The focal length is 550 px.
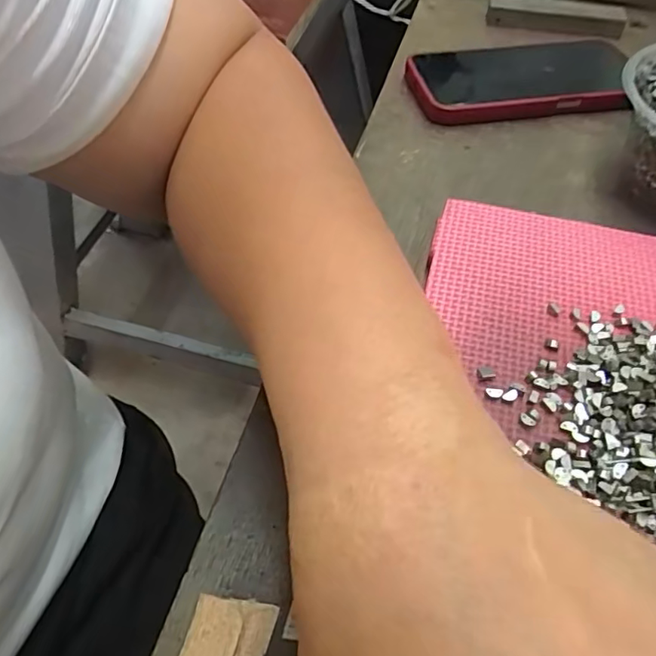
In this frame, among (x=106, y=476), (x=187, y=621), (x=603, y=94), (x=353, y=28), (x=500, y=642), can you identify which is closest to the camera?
(x=500, y=642)

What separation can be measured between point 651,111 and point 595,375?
0.162m

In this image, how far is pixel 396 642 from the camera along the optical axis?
101 millimetres

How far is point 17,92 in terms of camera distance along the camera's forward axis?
0.171 m

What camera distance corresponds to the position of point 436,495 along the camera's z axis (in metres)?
0.113

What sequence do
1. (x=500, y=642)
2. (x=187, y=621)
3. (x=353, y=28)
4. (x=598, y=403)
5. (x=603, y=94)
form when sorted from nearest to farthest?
(x=500, y=642) < (x=187, y=621) < (x=598, y=403) < (x=603, y=94) < (x=353, y=28)

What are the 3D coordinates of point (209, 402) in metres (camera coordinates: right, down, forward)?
(-0.216, 0.136, 1.010)

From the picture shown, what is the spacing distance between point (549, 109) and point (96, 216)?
2.970ft

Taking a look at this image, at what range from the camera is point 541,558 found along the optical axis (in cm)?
11.0

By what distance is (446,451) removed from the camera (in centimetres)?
11.9

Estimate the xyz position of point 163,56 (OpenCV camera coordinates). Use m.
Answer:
(-0.062, -0.102, 0.206)

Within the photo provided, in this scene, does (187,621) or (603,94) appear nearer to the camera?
(187,621)

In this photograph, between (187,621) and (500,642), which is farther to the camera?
(187,621)

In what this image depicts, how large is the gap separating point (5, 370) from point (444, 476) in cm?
15.2

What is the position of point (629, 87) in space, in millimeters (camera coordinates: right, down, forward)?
(170, -135, 311)

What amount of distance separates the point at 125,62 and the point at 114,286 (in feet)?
3.690

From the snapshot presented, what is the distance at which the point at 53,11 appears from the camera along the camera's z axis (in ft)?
0.549

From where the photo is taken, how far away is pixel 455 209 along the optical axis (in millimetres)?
302

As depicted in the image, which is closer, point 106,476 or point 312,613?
point 312,613

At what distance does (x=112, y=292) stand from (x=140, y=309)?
0.103 m

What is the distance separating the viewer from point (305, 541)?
11.9 centimetres

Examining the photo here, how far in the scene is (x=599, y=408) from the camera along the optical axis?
0.727 feet
